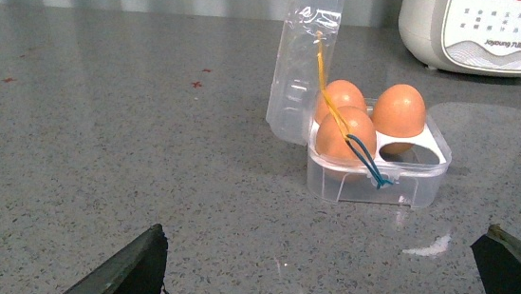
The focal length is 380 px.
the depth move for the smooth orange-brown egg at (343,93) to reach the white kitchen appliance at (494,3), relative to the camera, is farther
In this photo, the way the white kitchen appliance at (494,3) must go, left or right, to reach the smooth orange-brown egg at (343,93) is left.
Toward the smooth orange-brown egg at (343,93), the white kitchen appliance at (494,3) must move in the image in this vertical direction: down.
